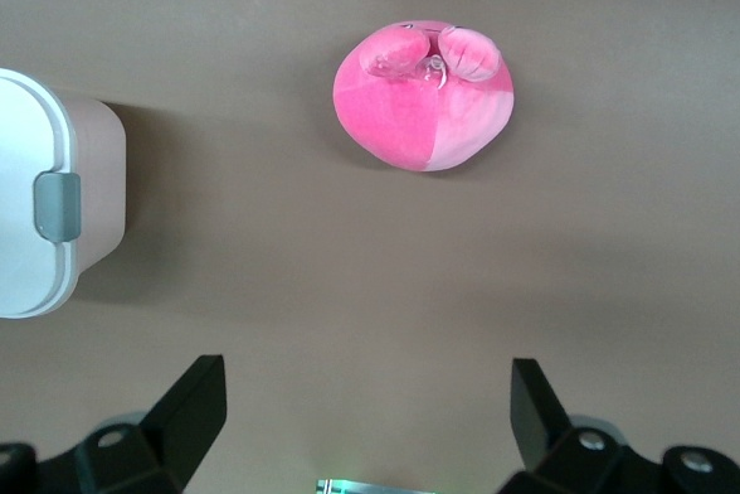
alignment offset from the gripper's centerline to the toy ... 2.9 cm to the right and 11.6 cm up.
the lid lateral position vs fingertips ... 32.2 cm to the left.
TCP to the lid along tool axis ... 28.8 cm.
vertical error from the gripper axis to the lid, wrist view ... 3.4 cm up.
